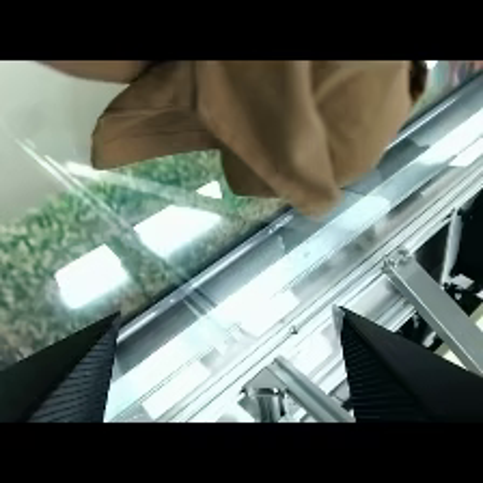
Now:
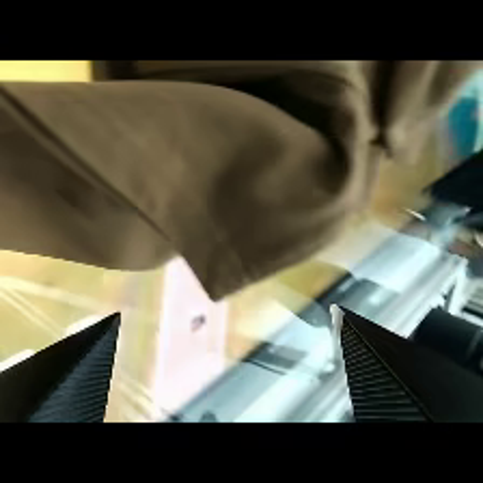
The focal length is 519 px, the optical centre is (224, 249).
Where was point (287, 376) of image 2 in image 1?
[292, 257]
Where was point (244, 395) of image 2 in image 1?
[235, 278]
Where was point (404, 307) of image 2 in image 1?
[460, 175]
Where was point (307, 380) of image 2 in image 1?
[321, 260]
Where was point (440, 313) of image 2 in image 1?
out of view
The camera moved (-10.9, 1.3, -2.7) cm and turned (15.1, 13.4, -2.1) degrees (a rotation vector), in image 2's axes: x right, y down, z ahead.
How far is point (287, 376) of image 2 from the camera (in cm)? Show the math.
Match in image 1: (292, 257)
Lens distortion: small
With the camera's turn undone = (292, 257) rotated by (-15.1, -13.4, 2.1) degrees = (167, 398)
Disparity in x = 167 − 287 = -120 px
Pixels from centre = 167 − 224 = -57 px
Depth = (focal length × move right − pixels from centre × move ahead) / disparity = (519 × (-10.9) − (-57) × (-2.7)) / (-120) = (-5657.1 − 153.9) / (-120) = -5811 / (-120) = 48.4 cm
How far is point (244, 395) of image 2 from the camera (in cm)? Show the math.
Match in image 1: (235, 278)
Lens distortion: small
With the camera's turn undone = (235, 278) rotated by (-15.1, -13.4, 2.1) degrees = (105, 422)
Disparity in x = 105 − 244 = -139 px
Pixels from centre = 105 − 224 = -119 px
Depth = (focal length × move right − pixels from centre × move ahead) / disparity = (519 × (-10.9) − (-119) × (-2.7)) / (-139) = (-5657.1 − 321.3) / (-139) = -5978.4 / (-139) = 43.0 cm
